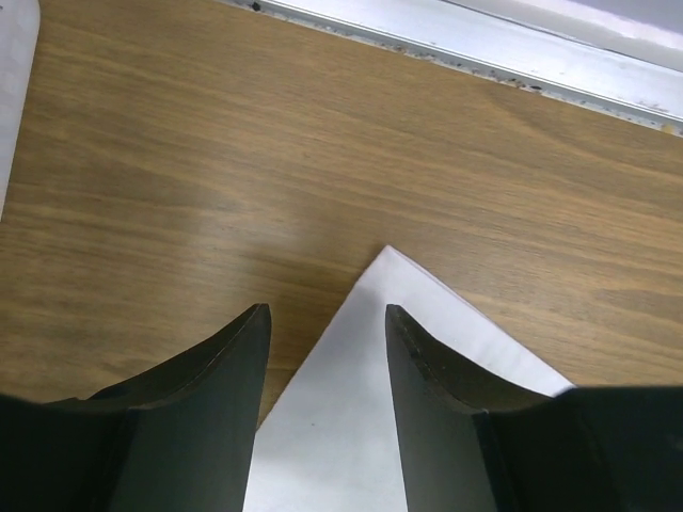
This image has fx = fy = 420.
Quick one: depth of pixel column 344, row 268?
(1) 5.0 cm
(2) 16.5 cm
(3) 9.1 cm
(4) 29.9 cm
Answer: 2
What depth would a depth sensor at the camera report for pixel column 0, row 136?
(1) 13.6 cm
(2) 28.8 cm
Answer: 1
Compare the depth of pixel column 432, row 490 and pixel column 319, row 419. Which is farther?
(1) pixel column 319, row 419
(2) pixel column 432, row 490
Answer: 1
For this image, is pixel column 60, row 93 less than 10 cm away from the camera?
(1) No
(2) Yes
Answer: 1
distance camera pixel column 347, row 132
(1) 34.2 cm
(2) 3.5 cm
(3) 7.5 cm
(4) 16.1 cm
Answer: 4
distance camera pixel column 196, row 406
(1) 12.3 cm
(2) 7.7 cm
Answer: 2
